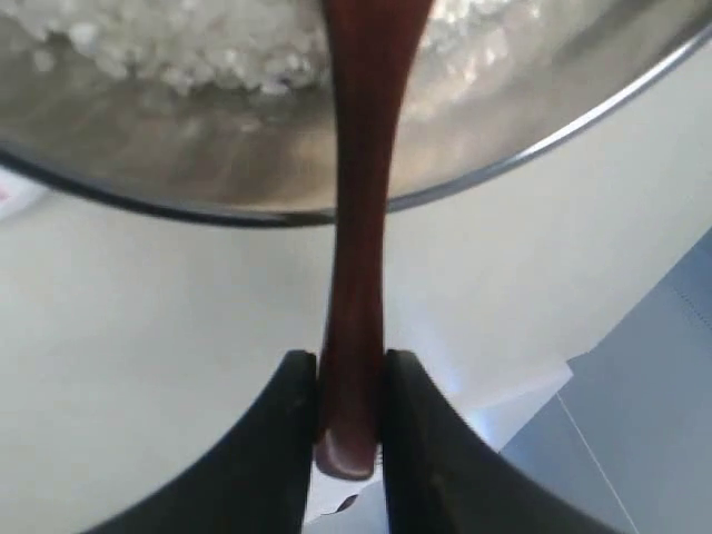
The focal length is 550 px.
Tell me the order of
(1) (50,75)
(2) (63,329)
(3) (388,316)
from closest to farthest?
1. (1) (50,75)
2. (2) (63,329)
3. (3) (388,316)

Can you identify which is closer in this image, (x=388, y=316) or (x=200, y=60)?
(x=200, y=60)

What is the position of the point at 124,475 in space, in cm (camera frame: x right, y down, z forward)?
(-14.5, 14.6, 34.7)

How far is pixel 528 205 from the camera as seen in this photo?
259mm

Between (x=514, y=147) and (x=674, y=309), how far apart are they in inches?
31.27

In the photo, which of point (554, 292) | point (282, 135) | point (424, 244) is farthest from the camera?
point (554, 292)

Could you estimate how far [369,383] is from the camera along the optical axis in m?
0.11

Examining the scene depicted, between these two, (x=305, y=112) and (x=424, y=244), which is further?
(x=424, y=244)

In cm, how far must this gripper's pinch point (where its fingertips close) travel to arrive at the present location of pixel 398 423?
2.9

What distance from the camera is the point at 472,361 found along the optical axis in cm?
43.8

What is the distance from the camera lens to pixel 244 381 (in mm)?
302

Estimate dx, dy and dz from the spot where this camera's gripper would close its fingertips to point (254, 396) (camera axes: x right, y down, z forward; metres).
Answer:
(-0.059, 0.059, 0.206)

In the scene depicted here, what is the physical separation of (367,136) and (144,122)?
34 millimetres

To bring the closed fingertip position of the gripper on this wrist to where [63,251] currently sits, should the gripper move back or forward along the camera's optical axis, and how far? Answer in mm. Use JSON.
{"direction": "forward", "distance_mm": 49}

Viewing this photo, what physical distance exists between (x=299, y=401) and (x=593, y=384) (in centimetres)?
104.4

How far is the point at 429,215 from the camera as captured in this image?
0.762ft

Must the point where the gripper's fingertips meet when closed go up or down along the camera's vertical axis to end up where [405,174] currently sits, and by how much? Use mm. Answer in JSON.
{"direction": "up", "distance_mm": 45}

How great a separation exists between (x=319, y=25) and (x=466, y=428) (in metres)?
0.07

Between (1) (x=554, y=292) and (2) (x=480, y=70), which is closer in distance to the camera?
(2) (x=480, y=70)

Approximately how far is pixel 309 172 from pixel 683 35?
0.07 m

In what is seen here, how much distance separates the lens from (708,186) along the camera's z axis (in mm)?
324

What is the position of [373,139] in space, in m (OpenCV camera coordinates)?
(0.003, -0.016, 0.086)

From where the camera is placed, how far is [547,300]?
0.39m

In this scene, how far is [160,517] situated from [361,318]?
48 mm

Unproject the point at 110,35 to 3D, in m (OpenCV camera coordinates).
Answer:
(-0.034, -0.029, 0.078)

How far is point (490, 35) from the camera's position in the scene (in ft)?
0.35

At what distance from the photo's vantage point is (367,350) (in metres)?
0.10
